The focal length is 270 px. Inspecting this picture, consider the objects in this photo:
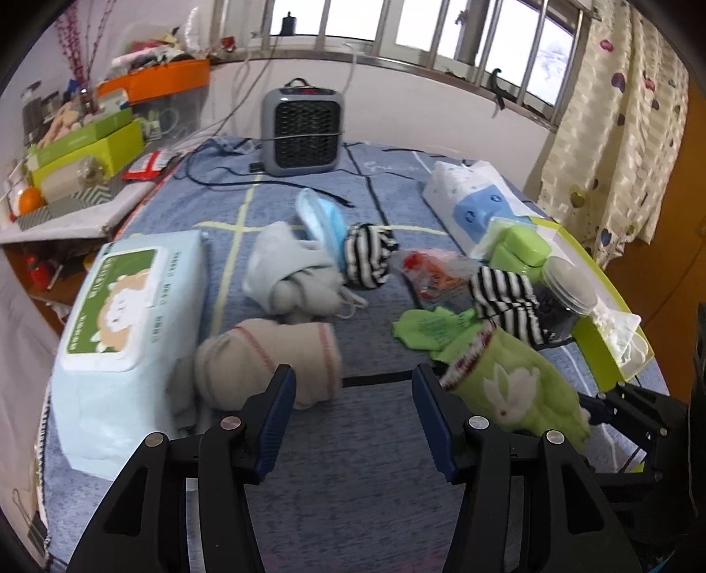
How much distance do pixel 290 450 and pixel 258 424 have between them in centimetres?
6.9

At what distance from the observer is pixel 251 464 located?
63mm

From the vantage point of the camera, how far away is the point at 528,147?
589 mm

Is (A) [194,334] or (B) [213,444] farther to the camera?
(A) [194,334]

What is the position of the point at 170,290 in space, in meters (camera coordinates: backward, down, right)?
(-0.127, -0.005, -0.101)

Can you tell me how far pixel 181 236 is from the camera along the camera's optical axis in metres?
0.162

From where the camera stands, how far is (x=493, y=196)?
248 mm

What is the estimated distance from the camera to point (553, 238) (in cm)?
37.5

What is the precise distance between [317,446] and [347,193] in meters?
0.291

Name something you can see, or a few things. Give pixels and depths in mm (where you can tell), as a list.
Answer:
- green cloth (428, 326): 198 mm
- beige rolled cloth (274, 361)
- cluttered side table (66, 167)
- grey heater (302, 130): 308 mm
- striped sock ball (368, 255): 189 mm

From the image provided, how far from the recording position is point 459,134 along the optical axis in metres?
0.596

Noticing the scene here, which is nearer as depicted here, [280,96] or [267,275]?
[267,275]

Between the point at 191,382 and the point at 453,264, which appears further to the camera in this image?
the point at 453,264

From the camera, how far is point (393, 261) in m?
0.254

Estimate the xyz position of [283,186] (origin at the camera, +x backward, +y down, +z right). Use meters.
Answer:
(-0.321, -0.146, -0.087)

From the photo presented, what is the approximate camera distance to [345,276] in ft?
0.667

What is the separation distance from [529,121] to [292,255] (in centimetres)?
81.4

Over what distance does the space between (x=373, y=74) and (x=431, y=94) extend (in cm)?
15.3
